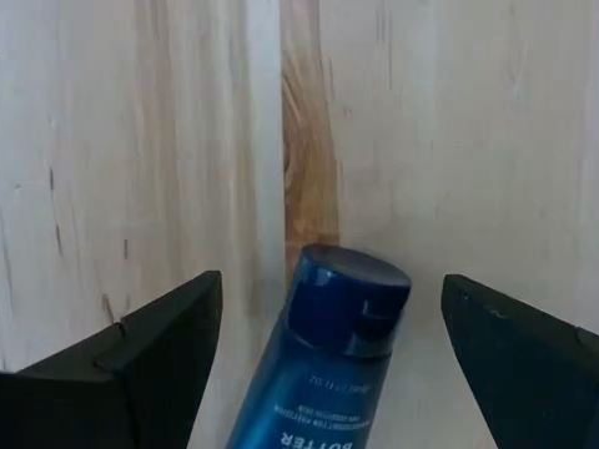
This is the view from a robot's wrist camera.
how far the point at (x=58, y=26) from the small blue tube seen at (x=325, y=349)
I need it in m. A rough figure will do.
approx 0.11m

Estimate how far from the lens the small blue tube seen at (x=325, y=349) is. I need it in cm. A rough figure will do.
10cm or so.

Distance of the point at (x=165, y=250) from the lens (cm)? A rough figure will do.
12cm, roughly.

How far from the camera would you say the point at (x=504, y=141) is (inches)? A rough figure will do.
The depth is 5in.

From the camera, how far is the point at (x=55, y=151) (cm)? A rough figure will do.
Estimated at 11cm.

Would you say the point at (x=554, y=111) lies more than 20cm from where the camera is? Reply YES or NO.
NO

